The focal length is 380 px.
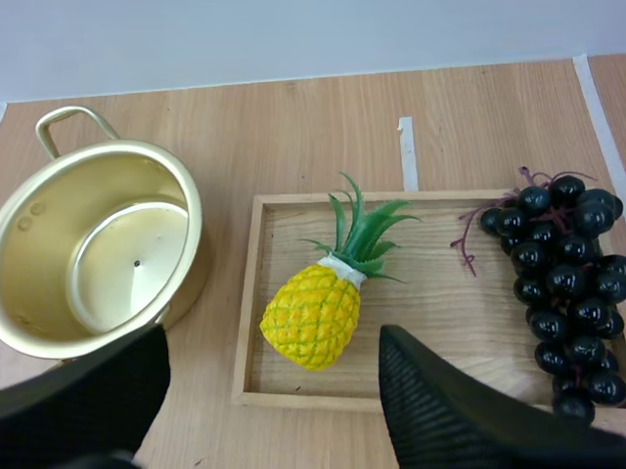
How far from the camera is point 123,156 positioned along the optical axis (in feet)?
0.970

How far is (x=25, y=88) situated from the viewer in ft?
1.357

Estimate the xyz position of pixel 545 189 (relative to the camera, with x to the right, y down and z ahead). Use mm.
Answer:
(155, -34, 256)

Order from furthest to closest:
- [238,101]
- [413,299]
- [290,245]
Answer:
[238,101]
[290,245]
[413,299]

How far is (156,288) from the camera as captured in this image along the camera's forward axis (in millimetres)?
315

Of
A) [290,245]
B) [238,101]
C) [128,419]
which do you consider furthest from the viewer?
[238,101]

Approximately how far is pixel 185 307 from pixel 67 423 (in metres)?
0.226

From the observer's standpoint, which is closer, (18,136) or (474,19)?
(474,19)

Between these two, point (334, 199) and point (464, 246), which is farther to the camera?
point (464, 246)

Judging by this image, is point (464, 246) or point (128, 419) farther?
point (464, 246)

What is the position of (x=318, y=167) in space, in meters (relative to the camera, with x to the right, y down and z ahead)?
(0.001, -0.064, 0.344)

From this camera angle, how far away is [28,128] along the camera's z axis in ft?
1.360

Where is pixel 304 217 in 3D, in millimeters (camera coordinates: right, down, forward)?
(-11, -17, 317)

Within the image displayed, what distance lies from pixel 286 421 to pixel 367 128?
0.258 meters

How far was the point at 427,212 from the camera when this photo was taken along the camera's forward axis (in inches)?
11.94

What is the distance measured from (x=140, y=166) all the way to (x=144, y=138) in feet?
0.322

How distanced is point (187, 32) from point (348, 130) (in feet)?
0.563

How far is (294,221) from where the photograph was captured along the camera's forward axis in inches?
12.48

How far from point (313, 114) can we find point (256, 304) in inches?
7.61

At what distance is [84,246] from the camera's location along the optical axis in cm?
33.5

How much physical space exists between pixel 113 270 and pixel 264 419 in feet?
0.597

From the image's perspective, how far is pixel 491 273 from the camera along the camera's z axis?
279mm

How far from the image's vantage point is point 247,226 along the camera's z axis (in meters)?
0.331
